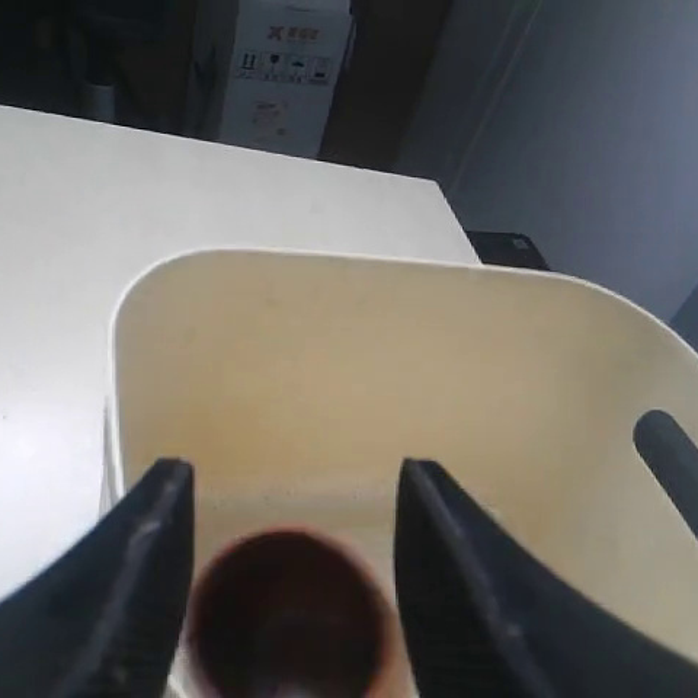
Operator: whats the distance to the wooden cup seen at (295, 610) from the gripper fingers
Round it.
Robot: 8 inches.
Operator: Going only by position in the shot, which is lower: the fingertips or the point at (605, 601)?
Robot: The point at (605, 601).
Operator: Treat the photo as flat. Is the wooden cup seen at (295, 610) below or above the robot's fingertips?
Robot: Below.
